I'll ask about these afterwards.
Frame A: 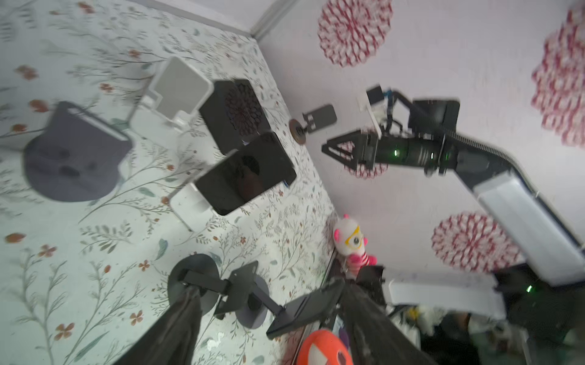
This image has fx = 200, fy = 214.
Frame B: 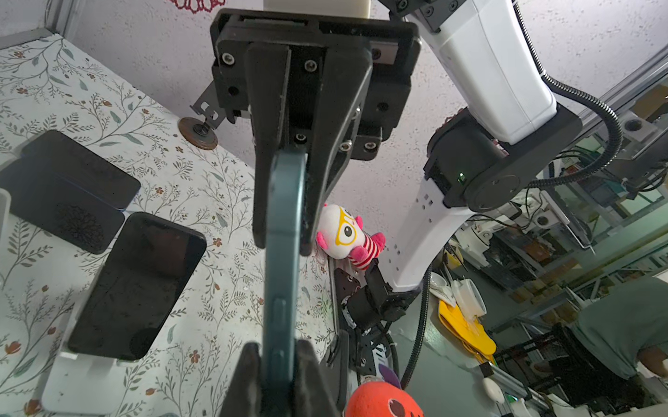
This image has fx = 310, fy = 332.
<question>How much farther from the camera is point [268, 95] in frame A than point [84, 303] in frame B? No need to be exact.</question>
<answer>405 mm</answer>
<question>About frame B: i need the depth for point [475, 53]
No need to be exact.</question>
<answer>274 mm</answer>
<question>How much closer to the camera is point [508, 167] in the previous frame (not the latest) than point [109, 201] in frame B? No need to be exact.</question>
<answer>69 mm</answer>
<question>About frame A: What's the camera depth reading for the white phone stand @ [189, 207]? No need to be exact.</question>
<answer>330 mm</answer>
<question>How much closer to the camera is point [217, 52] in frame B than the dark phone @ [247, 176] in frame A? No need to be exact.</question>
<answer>164 mm</answer>
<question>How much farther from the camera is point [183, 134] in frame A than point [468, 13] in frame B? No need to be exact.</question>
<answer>128 mm</answer>
